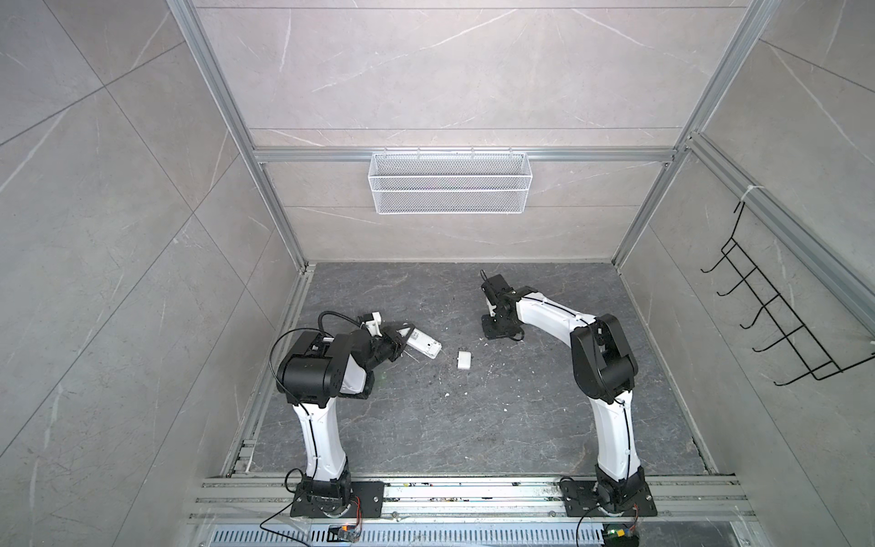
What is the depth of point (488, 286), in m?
0.86
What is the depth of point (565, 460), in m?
0.81
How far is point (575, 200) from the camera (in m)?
1.07
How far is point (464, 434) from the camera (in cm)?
84.4
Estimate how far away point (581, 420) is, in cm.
86.9
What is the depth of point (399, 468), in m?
0.80
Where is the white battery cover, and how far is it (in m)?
(463, 361), 0.970 m
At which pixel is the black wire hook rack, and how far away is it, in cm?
(753, 286), 73.7 cm
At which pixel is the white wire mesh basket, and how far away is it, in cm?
(434, 188), 95.5 cm
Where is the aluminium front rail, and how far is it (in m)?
(679, 500), 0.764 m
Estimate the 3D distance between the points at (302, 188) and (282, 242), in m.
0.23
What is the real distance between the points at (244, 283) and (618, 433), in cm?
97.4
